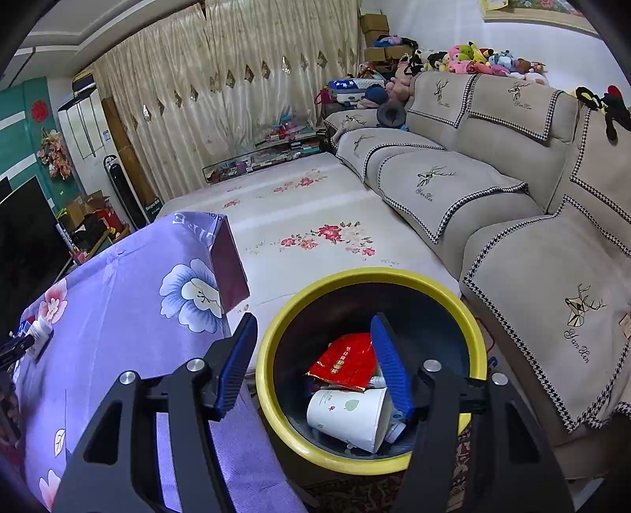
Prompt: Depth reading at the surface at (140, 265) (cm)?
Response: around 31.1 cm

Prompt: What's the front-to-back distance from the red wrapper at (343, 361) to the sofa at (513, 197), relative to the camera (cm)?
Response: around 40.8 cm

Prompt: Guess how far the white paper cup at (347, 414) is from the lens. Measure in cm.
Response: around 21.2 cm

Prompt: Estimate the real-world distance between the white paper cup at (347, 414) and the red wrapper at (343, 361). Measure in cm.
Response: around 7.8 cm

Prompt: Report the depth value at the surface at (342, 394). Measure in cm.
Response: around 23.8 cm

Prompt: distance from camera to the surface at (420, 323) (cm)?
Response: around 27.9 cm

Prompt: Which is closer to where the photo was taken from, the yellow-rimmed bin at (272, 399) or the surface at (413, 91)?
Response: the yellow-rimmed bin at (272, 399)

